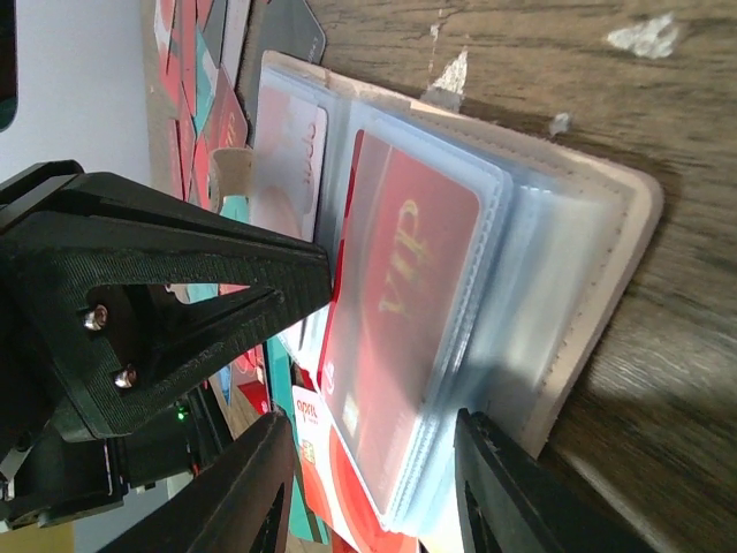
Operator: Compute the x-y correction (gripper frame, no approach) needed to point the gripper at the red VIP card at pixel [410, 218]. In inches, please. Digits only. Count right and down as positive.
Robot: (0.3, -1.7)
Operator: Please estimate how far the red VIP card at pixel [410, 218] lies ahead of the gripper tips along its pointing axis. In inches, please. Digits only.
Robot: 0.8
